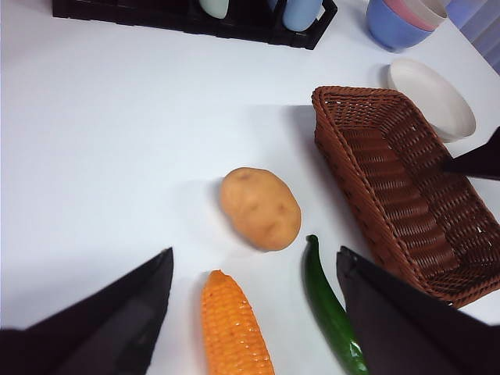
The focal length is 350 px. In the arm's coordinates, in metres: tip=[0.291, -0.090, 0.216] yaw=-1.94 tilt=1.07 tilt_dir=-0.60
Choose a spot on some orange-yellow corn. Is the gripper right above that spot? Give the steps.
Orange-yellow corn: at (235, 345)
Where the gripper would land: (160, 369)
Gap right in the picture: about 0.044 m
Gap up in the picture: about 0.009 m
Picture right, in the arm's axes = (cos(yaw), sin(yaw)) = (cos(-1.94), sin(-1.94)) = (-0.361, -0.933)
Picture up, in the arm's axes = (-sin(yaw), cos(yaw)) = (0.933, -0.361)
Move = gap right * picture right + gap up * picture up = 0.044 * (-0.361, -0.933) + 0.009 * (0.933, -0.361) = (-0.007, -0.044) m
Goal = tip + move = (0.291, -0.090) + (-0.007, -0.044) = (0.284, -0.134) m
Distance to move = sqrt((-0.007)^2 + (-0.044)^2) = 0.045 m
Lined up (within 0.02 m)? 0.045 >= 0.02, so no
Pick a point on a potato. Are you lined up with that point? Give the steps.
Potato: at (259, 203)
Where the gripper would land: (160, 369)
Gap right in the picture: about 0.058 m
Gap up in the picture: about 0.128 m
Picture right, in the arm's axes = (cos(yaw), sin(yaw)) = (cos(-1.94), sin(-1.94)) = (-0.361, -0.933)
Picture up, in the arm's axes = (-sin(yaw), cos(yaw)) = (0.933, -0.361)
Move = gap right * picture right + gap up * picture up = 0.058 * (-0.361, -0.933) + 0.128 * (0.933, -0.361) = (0.098, -0.100) m
Goal = tip + move = (0.291, -0.090) + (0.098, -0.100) = (0.389, -0.190) m
Distance to move = sqrt(0.098^2 + (-0.100)^2) = 0.140 m
Lined up (within 0.02 m)? 0.140 >= 0.02, so no
